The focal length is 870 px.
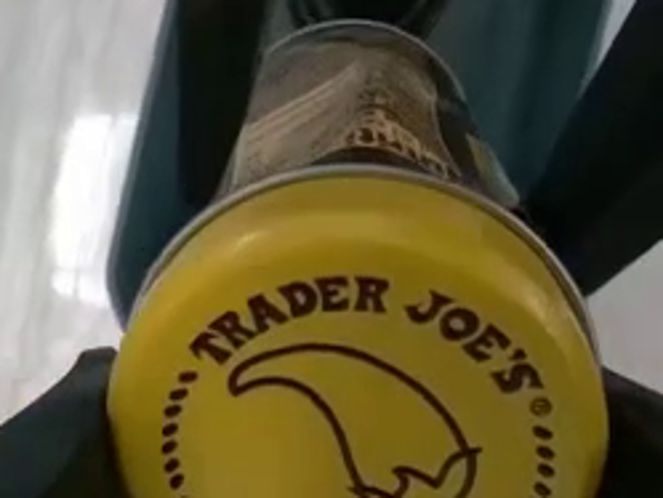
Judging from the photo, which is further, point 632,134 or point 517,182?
point 517,182

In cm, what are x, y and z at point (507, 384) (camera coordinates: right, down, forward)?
(1.5, 1.2, 7.7)

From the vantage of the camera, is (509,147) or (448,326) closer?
(448,326)

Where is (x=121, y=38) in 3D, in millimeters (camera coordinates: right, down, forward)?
(-84, -83, 334)

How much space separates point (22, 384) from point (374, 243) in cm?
29.6

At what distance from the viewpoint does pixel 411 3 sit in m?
0.237

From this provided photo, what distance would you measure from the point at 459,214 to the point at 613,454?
0.094ft

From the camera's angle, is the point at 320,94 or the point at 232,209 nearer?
the point at 232,209

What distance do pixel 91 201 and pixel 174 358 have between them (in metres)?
0.272

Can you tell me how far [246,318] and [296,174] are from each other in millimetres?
15

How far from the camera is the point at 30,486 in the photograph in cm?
6.8

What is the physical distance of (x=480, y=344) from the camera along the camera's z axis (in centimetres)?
7.6

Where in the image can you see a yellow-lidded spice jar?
(352,424)

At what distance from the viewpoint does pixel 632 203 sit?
0.351ft

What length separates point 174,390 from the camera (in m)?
0.078

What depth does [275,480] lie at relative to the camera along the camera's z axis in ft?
0.266

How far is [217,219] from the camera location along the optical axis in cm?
7.9

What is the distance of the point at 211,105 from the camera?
10.8cm
